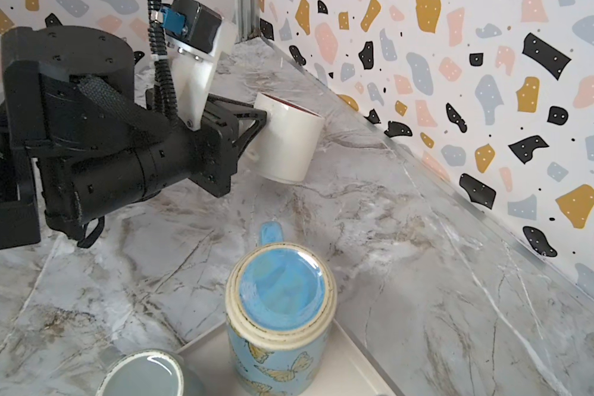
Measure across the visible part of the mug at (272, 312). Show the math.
True size ~ 7.7 cm
Edges: (225, 300), (330, 327)
Apparent size = sqrt((330 - 225)**2 + (327 - 300)**2) = 108 px
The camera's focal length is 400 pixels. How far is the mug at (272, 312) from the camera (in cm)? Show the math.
Depth = focal length * true size / apparent size = 400 * 7.7 / 108 = 28.5 cm
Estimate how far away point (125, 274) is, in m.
0.416
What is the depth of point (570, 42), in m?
0.414
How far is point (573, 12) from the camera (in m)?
0.401
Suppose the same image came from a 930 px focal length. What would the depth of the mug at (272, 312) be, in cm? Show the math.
Depth = focal length * true size / apparent size = 930 * 7.7 / 108 = 66.3 cm
